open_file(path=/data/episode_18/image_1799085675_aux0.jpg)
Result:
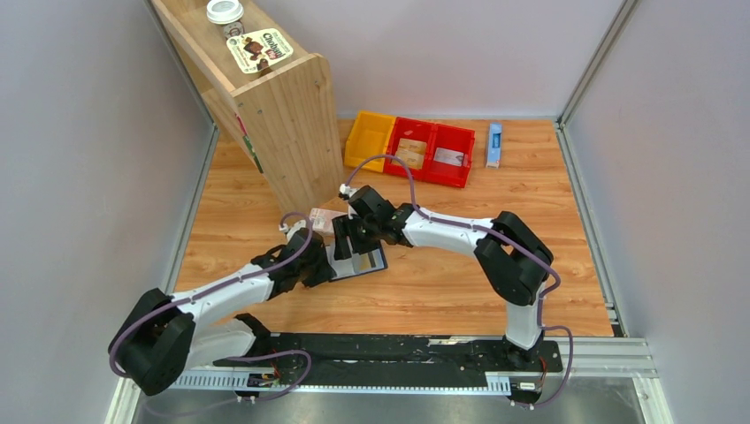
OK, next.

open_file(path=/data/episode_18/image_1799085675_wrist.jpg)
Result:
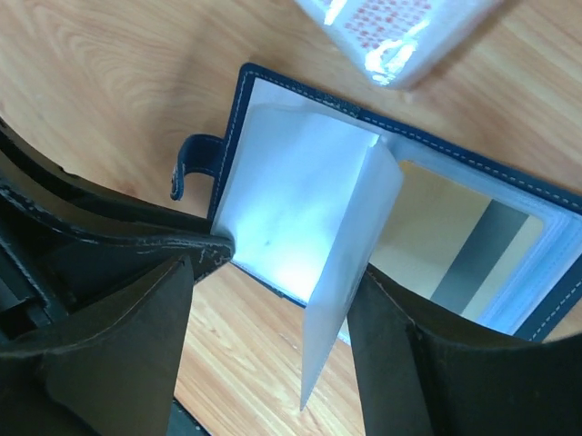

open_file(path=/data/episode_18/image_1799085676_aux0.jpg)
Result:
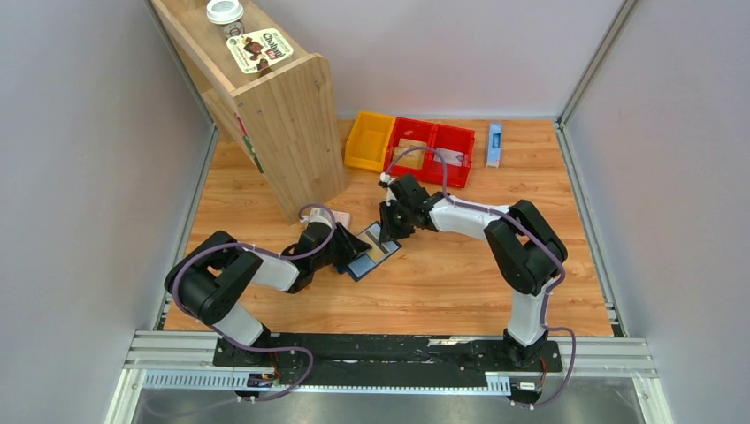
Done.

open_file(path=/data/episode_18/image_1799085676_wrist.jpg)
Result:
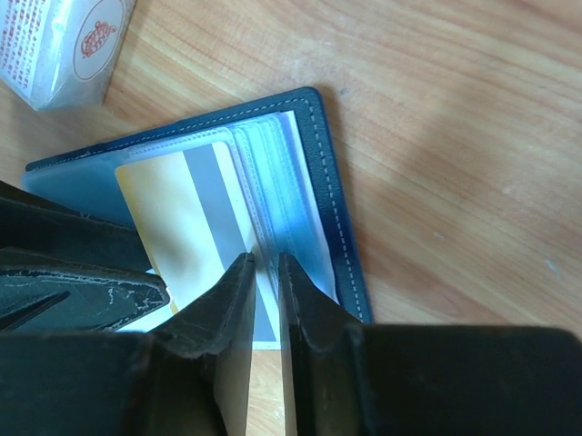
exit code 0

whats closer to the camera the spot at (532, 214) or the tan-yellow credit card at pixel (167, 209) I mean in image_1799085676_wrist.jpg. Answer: The spot at (532, 214)
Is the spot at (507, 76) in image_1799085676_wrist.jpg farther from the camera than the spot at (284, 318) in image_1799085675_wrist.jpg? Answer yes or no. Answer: No
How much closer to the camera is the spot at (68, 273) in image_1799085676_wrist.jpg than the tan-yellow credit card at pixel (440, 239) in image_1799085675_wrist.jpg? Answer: 0.036 meters
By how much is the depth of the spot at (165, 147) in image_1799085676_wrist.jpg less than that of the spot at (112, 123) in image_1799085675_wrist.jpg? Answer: 0.080 meters
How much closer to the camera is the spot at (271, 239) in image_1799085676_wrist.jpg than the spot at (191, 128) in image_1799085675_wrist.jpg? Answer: 0.057 meters
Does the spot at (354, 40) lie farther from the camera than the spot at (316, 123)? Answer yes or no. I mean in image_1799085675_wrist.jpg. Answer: No
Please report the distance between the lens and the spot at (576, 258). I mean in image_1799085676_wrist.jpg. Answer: 0.120 meters
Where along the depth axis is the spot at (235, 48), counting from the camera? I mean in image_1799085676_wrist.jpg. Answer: 0.134 meters
